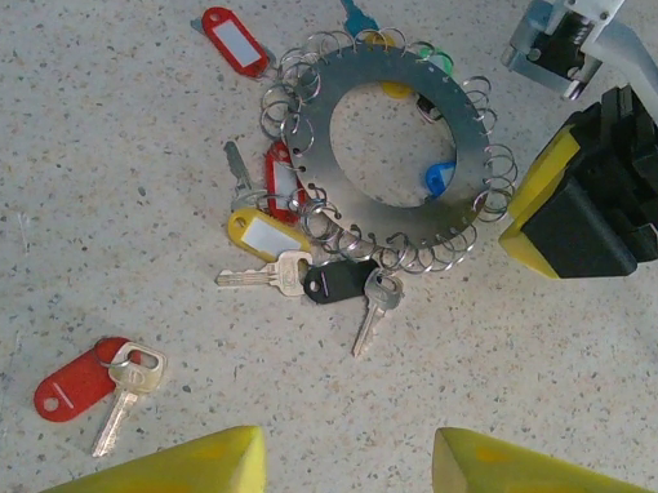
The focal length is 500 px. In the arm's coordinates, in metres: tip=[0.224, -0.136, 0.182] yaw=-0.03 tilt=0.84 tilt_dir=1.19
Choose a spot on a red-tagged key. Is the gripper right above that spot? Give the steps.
Red-tagged key: pixel (248, 58)
Spot straight below the gripper: (227, 433)
Gap right in the picture ≈ -0.004 m
Gap up in the picture ≈ 0.214 m
Picture right, in the arm's axes = (cos(yaw), sin(yaw)) = (cos(-0.03), sin(-0.03)) = (1.000, -0.030)
Picture up, in the arm's axes = (-sin(yaw), cos(yaw)) = (0.030, 1.000)
Move = gap right · picture right + gap up · picture up = -0.004 · (1.000, -0.030) + 0.214 · (0.030, 1.000) = (0.002, 0.214) m
Goal = tip + move = (0.224, -0.136) + (0.002, 0.214) = (0.226, 0.078) m
Length of the move = √(0.002² + 0.214²) = 0.214 m
Lined up (within 0.02 m)? 0.214 ≥ 0.02, so no
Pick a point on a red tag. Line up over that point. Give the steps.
Red tag: pixel (81, 383)
Spot straight below the gripper: (227, 433)
Gap right in the picture ≈ -0.068 m
Gap up in the picture ≈ 0.021 m
Picture right, in the arm's axes = (cos(yaw), sin(yaw)) = (cos(-0.03), sin(-0.03)) = (1.000, -0.030)
Picture up, in the arm's axes = (-sin(yaw), cos(yaw)) = (0.030, 1.000)
Move = gap right · picture right + gap up · picture up = -0.068 · (1.000, -0.030) + 0.021 · (0.030, 1.000) = (-0.067, 0.023) m
Goal = tip + move = (0.224, -0.136) + (-0.067, 0.023) = (0.157, -0.113) m
Length of the move = √((-0.067)² + 0.023²) = 0.071 m
Lined up before the move (within 0.02 m)? 0.071 ≥ 0.02, so no
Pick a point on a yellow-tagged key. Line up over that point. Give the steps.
Yellow-tagged key: pixel (254, 230)
Spot straight below the gripper: (227, 433)
Gap right in the picture ≈ 0.007 m
Gap up in the picture ≈ 0.105 m
Picture right, in the arm's axes = (cos(yaw), sin(yaw)) = (cos(-0.03), sin(-0.03)) = (1.000, -0.030)
Picture up, in the arm's axes = (-sin(yaw), cos(yaw)) = (0.030, 1.000)
Move = gap right · picture right + gap up · picture up = 0.007 · (1.000, -0.030) + 0.105 · (0.030, 1.000) = (0.010, 0.105) m
Goal = tip + move = (0.224, -0.136) + (0.010, 0.105) = (0.234, -0.031) m
Length of the move = √(0.010² + 0.105²) = 0.105 m
Lined up before the move (within 0.02 m)? 0.105 ≥ 0.02, so no
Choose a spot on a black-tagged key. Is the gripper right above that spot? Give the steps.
Black-tagged key: pixel (334, 281)
Spot straight below the gripper: (227, 433)
Gap right in the picture ≈ 0.053 m
Gap up in the picture ≈ 0.081 m
Picture right, in the arm's axes = (cos(yaw), sin(yaw)) = (cos(-0.03), sin(-0.03)) = (1.000, -0.030)
Picture up, in the arm's axes = (-sin(yaw), cos(yaw)) = (0.030, 1.000)
Move = gap right · picture right + gap up · picture up = 0.053 · (1.000, -0.030) + 0.081 · (0.030, 1.000) = (0.055, 0.079) m
Goal = tip + move = (0.224, -0.136) + (0.055, 0.079) = (0.279, -0.057) m
Length of the move = √(0.055² + 0.079²) = 0.096 m
Lined up (within 0.02 m)? 0.096 ≥ 0.02, so no
